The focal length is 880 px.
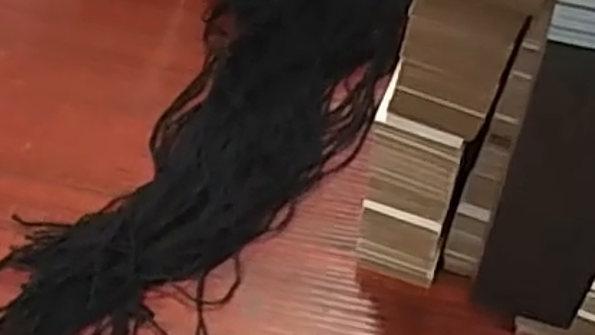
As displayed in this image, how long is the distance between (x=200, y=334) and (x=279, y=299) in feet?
0.12

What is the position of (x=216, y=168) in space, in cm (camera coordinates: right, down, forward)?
(-3.8, 0.1, 40.8)

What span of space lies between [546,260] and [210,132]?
0.21 metres

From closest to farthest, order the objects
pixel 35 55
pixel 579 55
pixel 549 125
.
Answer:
pixel 579 55
pixel 549 125
pixel 35 55

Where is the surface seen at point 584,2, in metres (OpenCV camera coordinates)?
(0.061, -0.035, 0.188)

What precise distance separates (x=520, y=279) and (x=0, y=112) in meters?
0.30

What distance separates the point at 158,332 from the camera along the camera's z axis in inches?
14.85

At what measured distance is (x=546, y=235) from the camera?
241 mm

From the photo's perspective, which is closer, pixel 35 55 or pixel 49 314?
pixel 49 314

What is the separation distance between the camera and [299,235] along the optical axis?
0.41m

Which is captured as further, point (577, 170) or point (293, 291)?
point (293, 291)

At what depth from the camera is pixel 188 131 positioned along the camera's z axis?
0.42 metres

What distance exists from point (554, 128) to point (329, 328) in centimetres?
19.5

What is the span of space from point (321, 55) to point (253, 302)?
0.13 m

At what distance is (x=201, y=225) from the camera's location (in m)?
0.40

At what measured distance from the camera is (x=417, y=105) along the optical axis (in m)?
0.30

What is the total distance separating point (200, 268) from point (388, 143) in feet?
0.37

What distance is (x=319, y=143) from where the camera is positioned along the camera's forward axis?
421 mm

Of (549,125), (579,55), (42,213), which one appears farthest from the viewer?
(42,213)

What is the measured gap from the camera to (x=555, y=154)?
0.22 meters

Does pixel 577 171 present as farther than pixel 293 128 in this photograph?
No

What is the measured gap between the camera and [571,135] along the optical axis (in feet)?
0.69

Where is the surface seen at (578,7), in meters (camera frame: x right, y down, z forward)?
(0.059, -0.034, 0.188)
